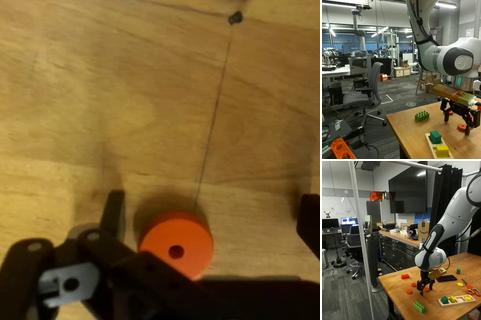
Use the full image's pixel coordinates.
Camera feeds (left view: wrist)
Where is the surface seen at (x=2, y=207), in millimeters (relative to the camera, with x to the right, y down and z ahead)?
(-76, 23, 155)

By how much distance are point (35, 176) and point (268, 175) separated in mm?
111

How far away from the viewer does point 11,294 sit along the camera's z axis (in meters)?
0.085

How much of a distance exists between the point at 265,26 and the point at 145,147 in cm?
7.4

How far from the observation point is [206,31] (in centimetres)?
14.0

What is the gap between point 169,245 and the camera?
150 mm

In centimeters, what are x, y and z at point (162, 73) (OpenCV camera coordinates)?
(0.1, -3.8, 14.3)

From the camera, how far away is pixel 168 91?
14.5cm

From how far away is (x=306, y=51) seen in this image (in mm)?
144

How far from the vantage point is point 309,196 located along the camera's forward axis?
0.154 meters

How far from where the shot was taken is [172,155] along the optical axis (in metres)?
0.152

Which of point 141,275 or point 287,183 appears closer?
point 141,275

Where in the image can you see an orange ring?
(184,241)

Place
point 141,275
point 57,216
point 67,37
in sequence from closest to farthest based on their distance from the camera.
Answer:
point 141,275 < point 67,37 < point 57,216

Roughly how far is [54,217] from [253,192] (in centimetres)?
9.7

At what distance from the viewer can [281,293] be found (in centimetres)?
9.1

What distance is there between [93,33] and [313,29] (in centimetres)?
9.4
